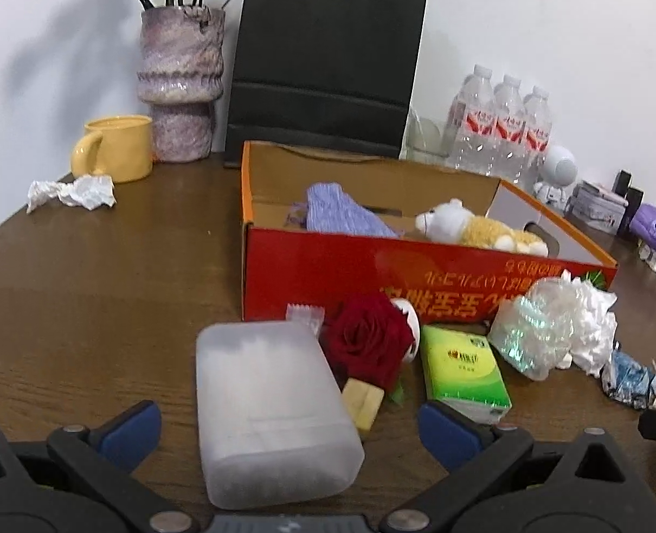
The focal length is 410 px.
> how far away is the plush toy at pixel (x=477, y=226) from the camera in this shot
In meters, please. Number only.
0.348
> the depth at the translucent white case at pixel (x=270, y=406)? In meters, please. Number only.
0.156
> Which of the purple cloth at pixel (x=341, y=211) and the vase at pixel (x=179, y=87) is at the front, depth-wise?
purple cloth
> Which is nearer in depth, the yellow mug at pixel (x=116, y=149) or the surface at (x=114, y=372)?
surface at (x=114, y=372)
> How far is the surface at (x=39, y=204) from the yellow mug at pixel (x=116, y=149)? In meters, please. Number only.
0.121
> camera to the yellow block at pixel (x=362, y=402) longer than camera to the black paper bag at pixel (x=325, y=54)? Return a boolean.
False
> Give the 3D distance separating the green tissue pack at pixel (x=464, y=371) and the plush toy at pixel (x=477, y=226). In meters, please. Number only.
0.166
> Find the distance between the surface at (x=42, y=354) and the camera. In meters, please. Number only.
0.202
